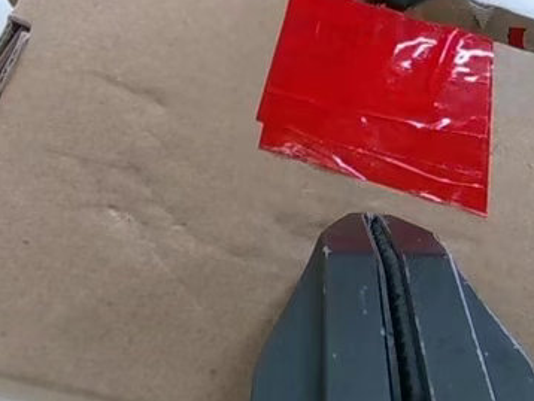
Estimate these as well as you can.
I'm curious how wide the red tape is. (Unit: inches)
1.8in

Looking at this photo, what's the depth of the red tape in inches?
4.6in

